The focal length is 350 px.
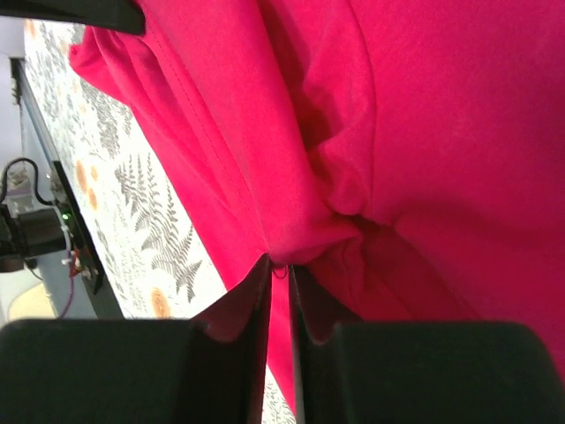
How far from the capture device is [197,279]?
0.248m

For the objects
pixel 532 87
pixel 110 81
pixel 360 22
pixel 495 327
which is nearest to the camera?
pixel 495 327

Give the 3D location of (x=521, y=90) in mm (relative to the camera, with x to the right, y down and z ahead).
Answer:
(58, -31, 84)

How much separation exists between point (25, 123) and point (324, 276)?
71.9cm

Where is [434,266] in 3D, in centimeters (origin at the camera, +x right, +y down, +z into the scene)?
(4.7, 1.6, 10.7)

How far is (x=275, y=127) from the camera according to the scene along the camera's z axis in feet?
0.401

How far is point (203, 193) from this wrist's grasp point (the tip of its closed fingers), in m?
0.082

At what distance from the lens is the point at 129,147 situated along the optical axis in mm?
292

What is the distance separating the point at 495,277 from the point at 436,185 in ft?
0.101

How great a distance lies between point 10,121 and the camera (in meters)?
0.645

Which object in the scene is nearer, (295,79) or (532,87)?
(532,87)

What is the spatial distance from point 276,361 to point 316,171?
0.113 m

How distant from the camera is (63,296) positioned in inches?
27.47

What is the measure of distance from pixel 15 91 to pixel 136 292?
19.83 inches

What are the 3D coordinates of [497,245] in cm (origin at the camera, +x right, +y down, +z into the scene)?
(6.0, 0.8, 9.5)

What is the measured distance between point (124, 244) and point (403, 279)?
30.2 cm

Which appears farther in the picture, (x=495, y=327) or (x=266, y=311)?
(x=266, y=311)

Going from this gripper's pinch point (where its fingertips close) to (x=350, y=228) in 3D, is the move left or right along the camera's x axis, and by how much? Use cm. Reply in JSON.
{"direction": "right", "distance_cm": 2.5}

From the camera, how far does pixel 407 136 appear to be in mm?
102

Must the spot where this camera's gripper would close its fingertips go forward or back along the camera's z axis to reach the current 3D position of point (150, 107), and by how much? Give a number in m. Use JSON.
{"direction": "forward", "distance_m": 0.045}

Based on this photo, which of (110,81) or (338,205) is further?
(110,81)

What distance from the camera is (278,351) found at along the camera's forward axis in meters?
0.183

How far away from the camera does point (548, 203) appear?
0.282ft

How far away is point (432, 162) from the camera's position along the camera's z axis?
0.099m

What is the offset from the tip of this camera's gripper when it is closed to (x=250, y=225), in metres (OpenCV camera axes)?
(-0.014, -0.015, 0.016)

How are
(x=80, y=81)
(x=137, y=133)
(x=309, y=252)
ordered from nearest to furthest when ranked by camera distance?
(x=309, y=252)
(x=137, y=133)
(x=80, y=81)
